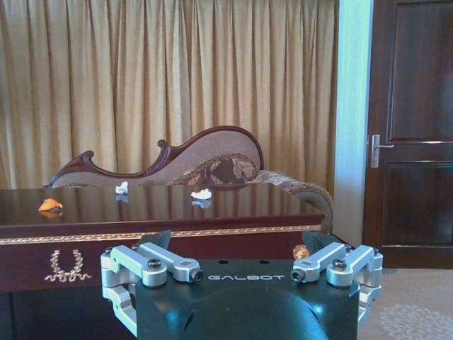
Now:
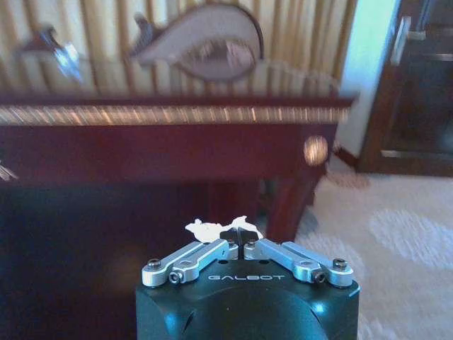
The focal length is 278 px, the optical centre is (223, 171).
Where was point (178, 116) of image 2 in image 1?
[204, 234]
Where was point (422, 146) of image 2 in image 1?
[420, 239]
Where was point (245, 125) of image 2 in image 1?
[249, 238]
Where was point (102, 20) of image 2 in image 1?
[129, 143]
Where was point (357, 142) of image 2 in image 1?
[356, 237]
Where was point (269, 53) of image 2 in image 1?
[268, 163]
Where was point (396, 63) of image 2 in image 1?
[375, 169]
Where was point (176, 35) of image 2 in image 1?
[190, 154]
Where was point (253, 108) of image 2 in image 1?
[254, 227]
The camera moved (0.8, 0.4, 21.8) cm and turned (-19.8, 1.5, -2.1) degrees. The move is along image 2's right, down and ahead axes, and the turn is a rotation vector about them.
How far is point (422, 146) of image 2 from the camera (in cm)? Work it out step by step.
In image 1: (420, 239)
Lens distortion: small
Corrected for the turn = (420, 239) rotated by (19.8, -1.5, 2.1) degrees = (403, 148)
Parallax in x = 403 - 422 = -19 px
Pixels from centre = 403 - 223 = 180 px
Depth = (focal length * move right - pixels from centre * move ahead) / parallax = (278 * 0.8 - 180 * 21.8) / (-19) = (222.4 - 3924) / (-19) = -3701.6 / (-19) = 194.8 cm
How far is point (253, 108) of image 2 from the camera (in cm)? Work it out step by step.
In image 1: (254, 227)
Lens distortion: small
Corrected for the turn = (254, 227) rotated by (19.8, -1.5, 2.1) degrees = (246, 131)
Parallax in y = 131 - 108 = 23 px
Pixels from centre = 131 - 171 = -40 px
Depth = (focal length * move down - pixels from centre * move ahead) / parallax = (278 * 0.4 - (-40) * 21.8) / 23 = (111.2 - (-872)) / 23 = 983.2 / 23 = 42.7 cm
